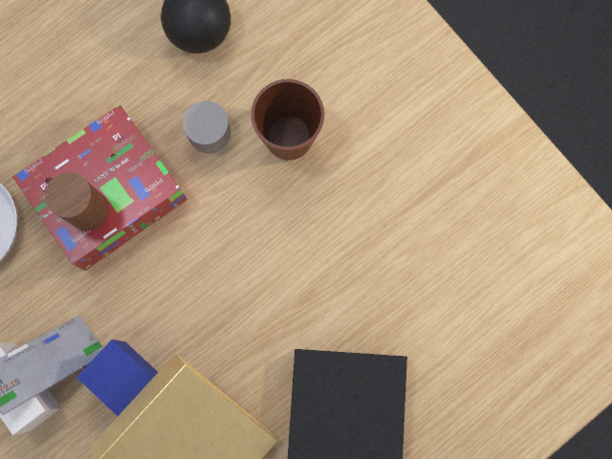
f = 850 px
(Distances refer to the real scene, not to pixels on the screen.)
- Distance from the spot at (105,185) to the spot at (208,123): 111 mm
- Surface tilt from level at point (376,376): 0 degrees
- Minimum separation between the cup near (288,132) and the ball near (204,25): 79 mm
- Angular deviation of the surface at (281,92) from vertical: 8 degrees
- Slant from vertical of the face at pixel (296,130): 90 degrees
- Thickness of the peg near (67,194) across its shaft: 38 mm
